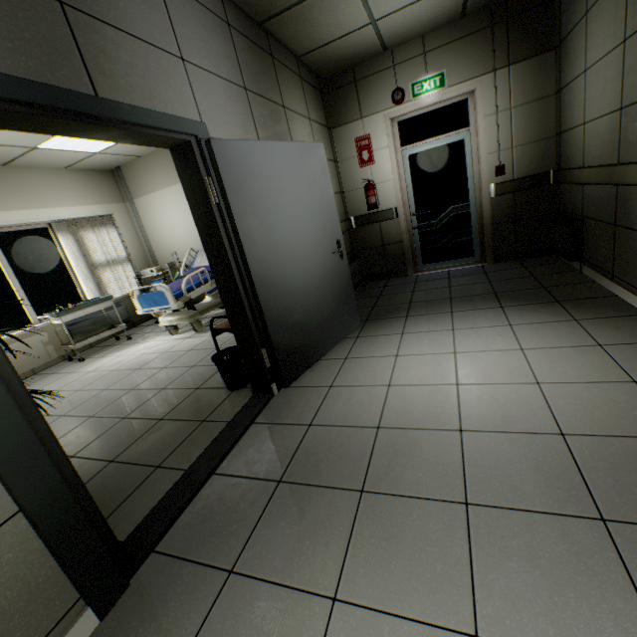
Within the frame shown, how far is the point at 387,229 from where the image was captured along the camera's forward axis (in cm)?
546

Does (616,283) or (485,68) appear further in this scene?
(485,68)

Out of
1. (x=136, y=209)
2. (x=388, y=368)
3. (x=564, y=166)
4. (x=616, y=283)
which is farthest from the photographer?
(x=136, y=209)

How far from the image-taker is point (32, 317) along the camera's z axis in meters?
5.50

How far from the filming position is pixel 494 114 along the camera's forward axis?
4418 mm

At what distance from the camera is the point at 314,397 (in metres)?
2.63

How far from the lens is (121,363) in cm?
476

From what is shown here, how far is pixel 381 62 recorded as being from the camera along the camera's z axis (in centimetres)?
462

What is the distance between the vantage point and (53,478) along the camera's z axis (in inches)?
49.6

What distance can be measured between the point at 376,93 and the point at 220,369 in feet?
15.1

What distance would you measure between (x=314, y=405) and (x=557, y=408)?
5.24 ft

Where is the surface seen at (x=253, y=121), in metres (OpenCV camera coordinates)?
(-0.61, -1.83, 2.97)

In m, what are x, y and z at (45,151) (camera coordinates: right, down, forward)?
(-4.32, -2.64, 5.04)

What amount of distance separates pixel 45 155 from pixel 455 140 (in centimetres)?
653

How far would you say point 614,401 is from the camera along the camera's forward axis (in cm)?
184

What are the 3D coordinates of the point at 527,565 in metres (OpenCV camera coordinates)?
(0.78, 0.93, 1.20)

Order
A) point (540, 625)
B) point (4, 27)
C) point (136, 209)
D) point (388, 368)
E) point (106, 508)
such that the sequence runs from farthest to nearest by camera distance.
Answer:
point (136, 209), point (388, 368), point (106, 508), point (4, 27), point (540, 625)

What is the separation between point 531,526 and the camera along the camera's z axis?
132 cm

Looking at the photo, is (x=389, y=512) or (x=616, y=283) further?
(x=616, y=283)

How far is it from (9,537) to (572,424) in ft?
8.52

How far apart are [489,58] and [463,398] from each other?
4662 mm

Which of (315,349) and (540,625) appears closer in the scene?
(540,625)

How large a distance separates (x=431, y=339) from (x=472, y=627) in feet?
7.48
